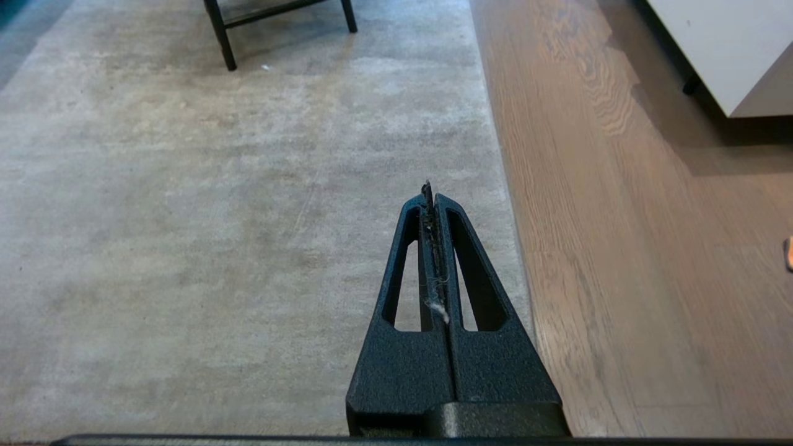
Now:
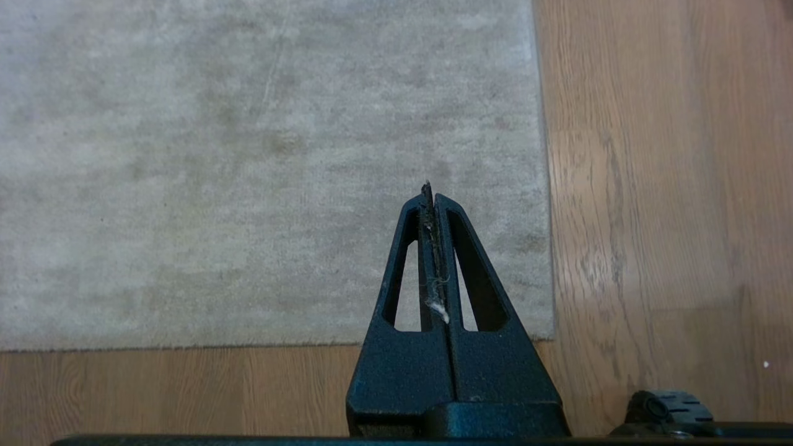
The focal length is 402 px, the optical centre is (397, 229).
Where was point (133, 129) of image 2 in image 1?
[187, 246]
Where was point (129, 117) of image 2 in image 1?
[186, 237]
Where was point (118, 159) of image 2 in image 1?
[170, 269]
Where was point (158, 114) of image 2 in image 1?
[209, 236]
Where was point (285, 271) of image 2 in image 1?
[299, 365]
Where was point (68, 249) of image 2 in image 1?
[108, 343]
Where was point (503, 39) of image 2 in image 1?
[484, 186]
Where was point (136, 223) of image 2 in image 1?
[173, 321]
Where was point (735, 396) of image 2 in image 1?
out of view
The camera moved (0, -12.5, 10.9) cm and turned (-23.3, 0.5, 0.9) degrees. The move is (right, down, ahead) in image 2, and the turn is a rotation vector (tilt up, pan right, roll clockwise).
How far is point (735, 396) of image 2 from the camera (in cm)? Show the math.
Same point in image 1: out of view, so can't triangulate
Depth ≈ 59.7 cm
